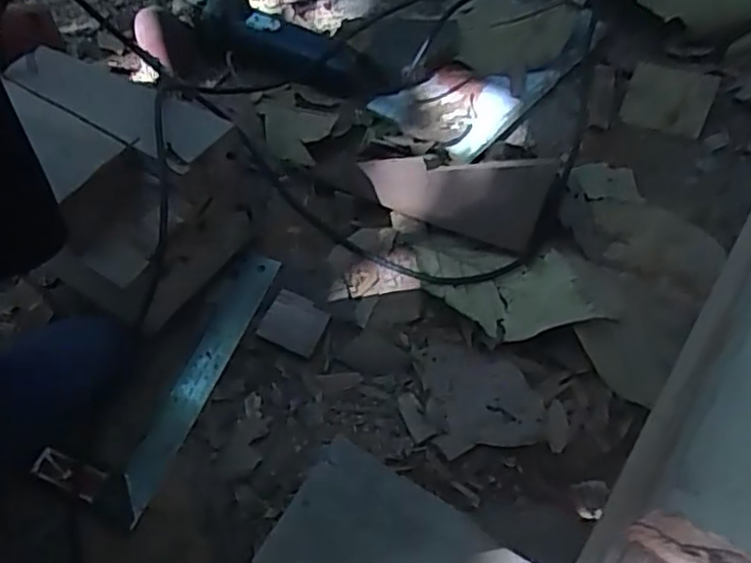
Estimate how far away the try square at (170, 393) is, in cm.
64.6
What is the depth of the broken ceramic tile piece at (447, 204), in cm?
70.3
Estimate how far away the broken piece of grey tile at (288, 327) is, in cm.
66.5
